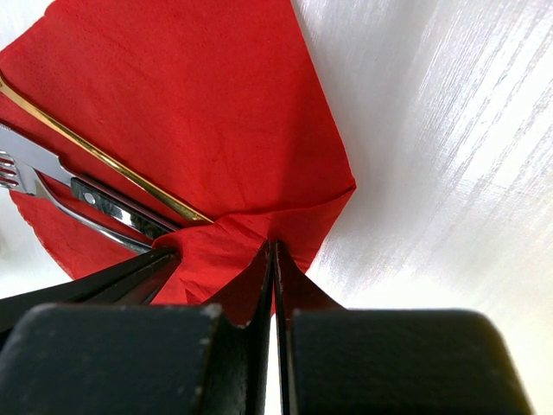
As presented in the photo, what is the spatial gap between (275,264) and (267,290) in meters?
0.026

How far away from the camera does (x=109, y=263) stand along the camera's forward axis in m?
0.198

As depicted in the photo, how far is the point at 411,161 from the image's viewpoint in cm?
11.0

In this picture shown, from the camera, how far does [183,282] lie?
6.97 inches

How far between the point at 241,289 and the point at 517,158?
0.292 ft

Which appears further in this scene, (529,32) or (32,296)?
(32,296)

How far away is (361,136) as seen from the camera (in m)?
0.111

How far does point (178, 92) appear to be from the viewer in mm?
123

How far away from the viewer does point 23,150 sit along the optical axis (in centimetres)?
16.7

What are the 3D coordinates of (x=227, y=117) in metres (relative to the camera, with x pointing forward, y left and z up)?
(0.122, 0.018, 0.032)

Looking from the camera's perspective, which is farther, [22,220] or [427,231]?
[22,220]

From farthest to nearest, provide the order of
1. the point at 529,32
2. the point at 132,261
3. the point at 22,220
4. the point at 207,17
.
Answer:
1. the point at 22,220
2. the point at 132,261
3. the point at 207,17
4. the point at 529,32

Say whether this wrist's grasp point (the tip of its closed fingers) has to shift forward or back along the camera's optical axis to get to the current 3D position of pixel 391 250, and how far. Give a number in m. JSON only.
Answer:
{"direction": "back", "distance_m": 0.018}

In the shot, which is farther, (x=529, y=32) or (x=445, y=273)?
(x=445, y=273)

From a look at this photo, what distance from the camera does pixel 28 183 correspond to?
184mm

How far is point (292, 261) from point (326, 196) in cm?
2.7

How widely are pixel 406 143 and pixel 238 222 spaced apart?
0.074 meters

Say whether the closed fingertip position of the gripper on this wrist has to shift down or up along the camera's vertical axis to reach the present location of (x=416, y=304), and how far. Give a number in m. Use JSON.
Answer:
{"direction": "down", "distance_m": 0.023}

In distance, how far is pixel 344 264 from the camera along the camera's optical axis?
14.3 cm

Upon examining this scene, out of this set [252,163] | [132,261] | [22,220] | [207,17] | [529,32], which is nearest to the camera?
[529,32]

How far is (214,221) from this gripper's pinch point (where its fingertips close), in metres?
0.028

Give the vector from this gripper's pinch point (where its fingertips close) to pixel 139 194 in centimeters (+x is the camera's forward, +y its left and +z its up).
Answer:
(1.0, 6.3, 2.4)

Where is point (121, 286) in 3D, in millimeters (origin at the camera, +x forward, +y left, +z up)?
(138, 64, -33)

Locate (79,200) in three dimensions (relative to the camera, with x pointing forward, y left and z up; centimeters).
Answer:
(17.4, 10.3, 0.4)

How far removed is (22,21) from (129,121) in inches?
2.16

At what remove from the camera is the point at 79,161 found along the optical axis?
0.161 m

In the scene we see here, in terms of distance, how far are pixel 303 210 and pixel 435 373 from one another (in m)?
0.101
